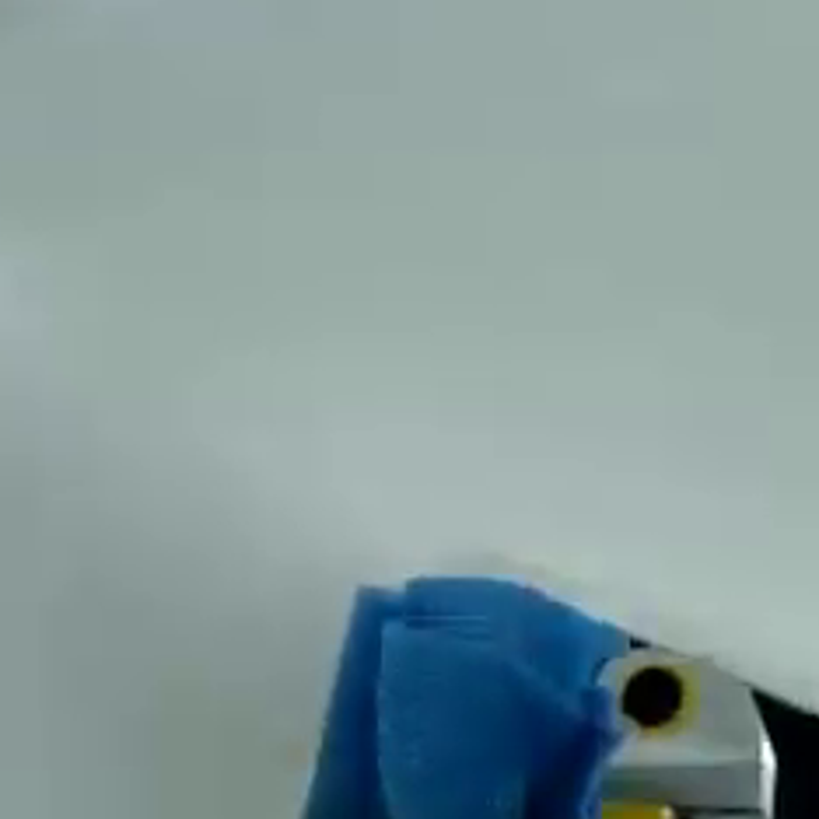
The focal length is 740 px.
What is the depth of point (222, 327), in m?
0.18
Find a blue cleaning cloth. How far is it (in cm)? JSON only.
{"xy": [467, 726], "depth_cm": 10.2}
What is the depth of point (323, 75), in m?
0.20
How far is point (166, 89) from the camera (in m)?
0.23
